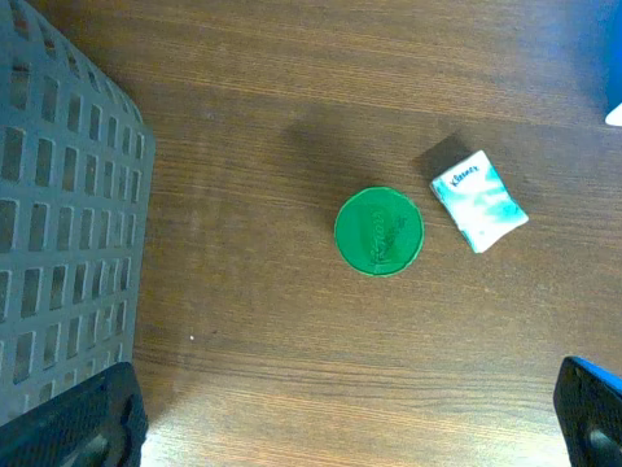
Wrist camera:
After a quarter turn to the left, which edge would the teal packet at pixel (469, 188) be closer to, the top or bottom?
top
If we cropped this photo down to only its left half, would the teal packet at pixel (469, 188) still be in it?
no
